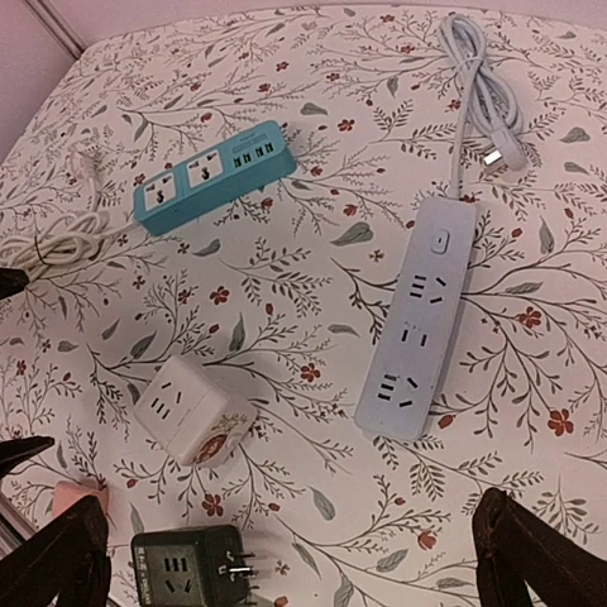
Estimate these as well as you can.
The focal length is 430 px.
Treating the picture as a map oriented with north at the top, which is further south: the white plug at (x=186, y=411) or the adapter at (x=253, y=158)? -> the white plug
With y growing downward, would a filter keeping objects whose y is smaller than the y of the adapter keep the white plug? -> no
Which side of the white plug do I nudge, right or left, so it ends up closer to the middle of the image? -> left
